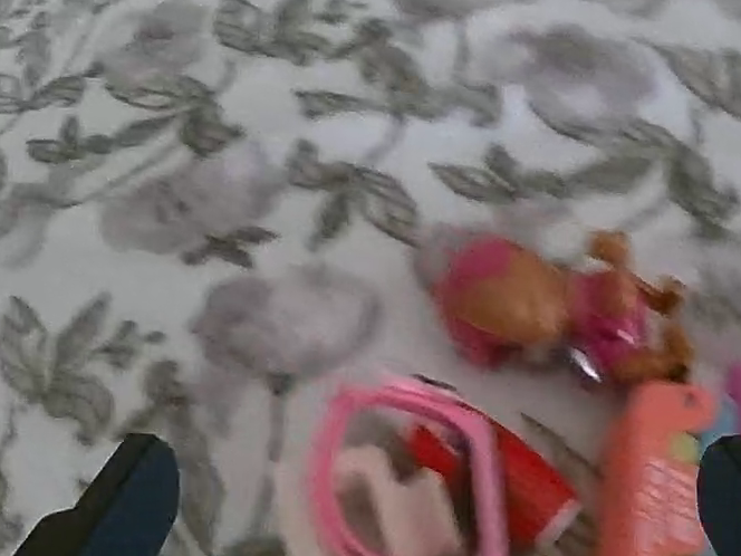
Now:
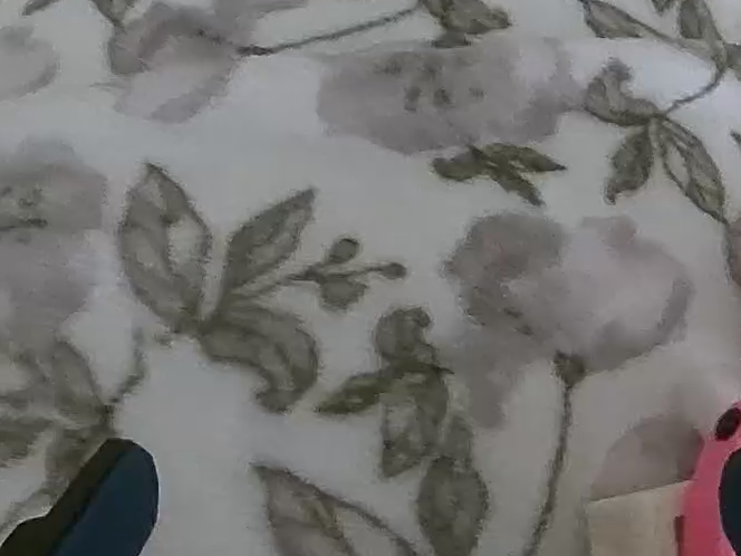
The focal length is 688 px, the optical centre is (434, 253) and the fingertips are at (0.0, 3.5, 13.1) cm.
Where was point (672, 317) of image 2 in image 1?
[365, 329]
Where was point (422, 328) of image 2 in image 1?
[173, 373]
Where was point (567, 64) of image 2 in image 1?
[266, 157]
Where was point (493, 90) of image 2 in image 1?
[215, 192]
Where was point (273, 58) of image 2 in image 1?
[79, 207]
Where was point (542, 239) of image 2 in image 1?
[255, 293]
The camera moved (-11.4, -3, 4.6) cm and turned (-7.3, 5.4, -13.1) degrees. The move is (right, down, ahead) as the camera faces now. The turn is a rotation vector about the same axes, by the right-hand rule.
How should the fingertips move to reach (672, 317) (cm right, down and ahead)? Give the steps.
In image 1: (365, 329)
Lens distortion: small
Corrected for the turn = (365, 329) rotated by (7.3, -5.4, 13.1) degrees = (294, 217)
Parallax in x = 294 - 672 = -378 px
Pixels from centre = 294 - 434 = -140 px
Depth = (focal length × move right - pixels from centre × move ahead) / parallax = (688 × (-11.4) - (-140) × 4.6) / (-378) = (-7843.2 - (-644)) / (-378) = -7199.2 / (-378) = 19.0 cm
Right of the camera ≈ 6.9 cm
Down from the camera ≈ 1.8 cm
From the fingertips = (right, down, depth) - fingertips = (6.9, 1.8, 19.0) - (0.0, 3.5, 13.1) = (6.9, -1.7, 5.9) cm
Between the fingers? no
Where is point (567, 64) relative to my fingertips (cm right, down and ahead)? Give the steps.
In image 1: (266, 157)
Lens distortion: small
Corrected for the turn = (266, 157) rotated by (7.3, -5.4, 13.1) degrees = (228, 16)
Parallax in x = 228 - 567 = -339 px
Pixels from centre = 228 - 434 = -206 px
Depth = (focal length × move right - pixels from centre × move ahead) / parallax = (688 × (-11.4) - (-206) × 4.6) / (-339) = (-7843.2 - (-947.6)) / (-339) = -6895.6 / (-339) = 20.3 cm
Right of the camera ≈ 4.1 cm
Down from the camera ≈ -5.8 cm
From the fingertips = (right, down, depth) - fingertips = (4.1, -5.8, 20.3) - (0.0, 3.5, 13.1) = (4.1, -9.3, 7.2) cm
Between the fingers? no
